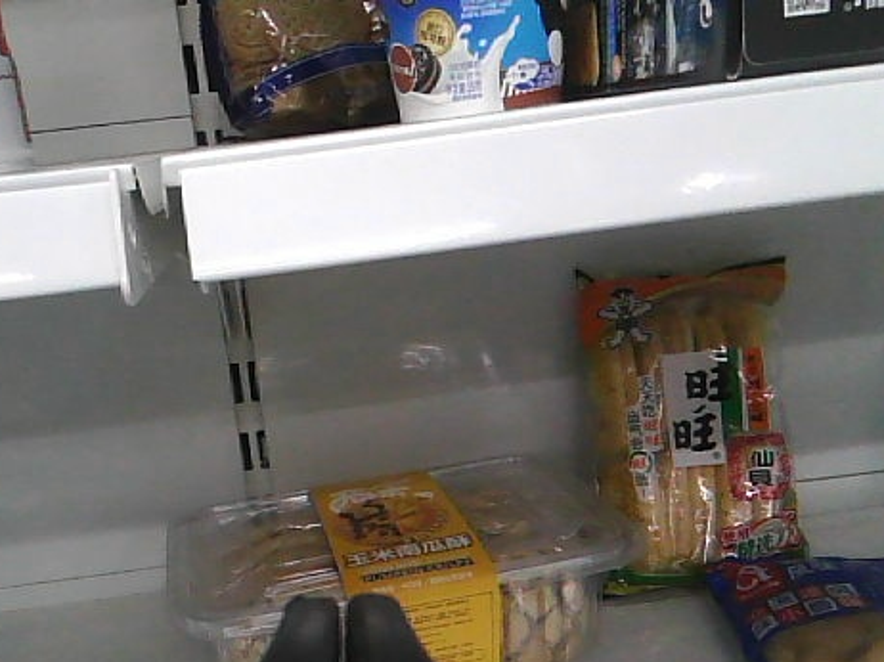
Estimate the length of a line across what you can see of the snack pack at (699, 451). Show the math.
Actual size ≈ 17.8 cm
Endpoints: (679, 275), (712, 560)
Size in pixels = √((712 − 679)² + (560 − 275)²) = 287 px
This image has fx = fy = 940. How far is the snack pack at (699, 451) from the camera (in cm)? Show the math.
Depth = focal length × actual size ÷ size in pixels = 940 × 17.8 ÷ 287 = 58.3 cm
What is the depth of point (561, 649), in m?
0.488
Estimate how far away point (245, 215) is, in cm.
23.2
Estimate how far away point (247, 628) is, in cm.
44.6
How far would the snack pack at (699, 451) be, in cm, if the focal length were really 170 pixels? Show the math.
Depth = focal length × actual size ÷ size in pixels = 170 × 17.8 ÷ 287 = 10.5 cm
